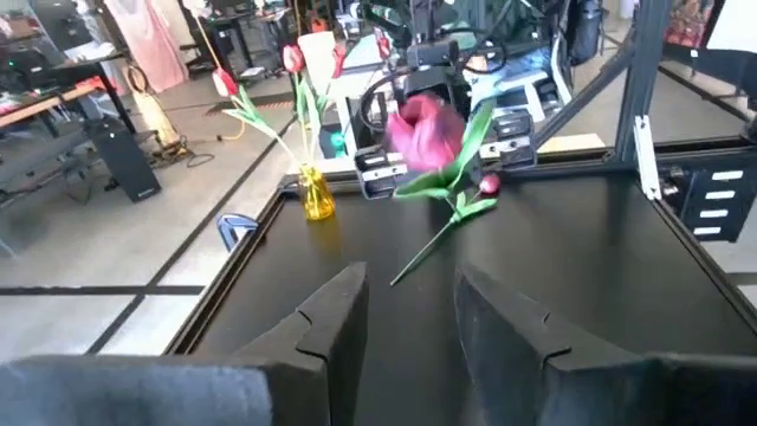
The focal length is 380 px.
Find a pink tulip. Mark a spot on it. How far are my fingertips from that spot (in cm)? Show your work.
Where the fingertips would meet: pixel (416, 283), depth ≈ 11.0 cm
Pink tulip: pixel (427, 128), depth ≈ 37.2 cm
Ahead = object depth - fingertip depth = 37.2 - 11.0 = 26.2 cm
Right of the fingertips ≈ 3.5 cm
Down from the fingertips ≈ -10.4 cm
Distance = sqrt(ahead^2 + right^2 + down^2) = sqrt(26.2^2 + 3.5^2 + (-10.4)^2) = 28.4 cm
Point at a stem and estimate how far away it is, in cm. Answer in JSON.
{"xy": [419, 256], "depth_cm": 63.7}
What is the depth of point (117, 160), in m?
2.978
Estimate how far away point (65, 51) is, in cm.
333.6
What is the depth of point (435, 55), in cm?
40.9
